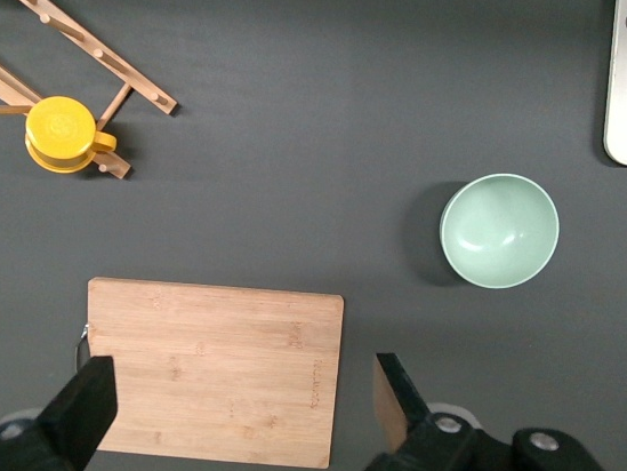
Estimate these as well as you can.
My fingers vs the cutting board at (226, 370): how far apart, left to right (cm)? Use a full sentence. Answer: To line the gripper up with the cutting board at (226, 370), it needs to move 5.3 cm to the left.
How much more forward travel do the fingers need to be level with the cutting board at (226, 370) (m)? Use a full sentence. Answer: The approach-axis offset between the TCP and the cutting board at (226, 370) is 0.405 m.
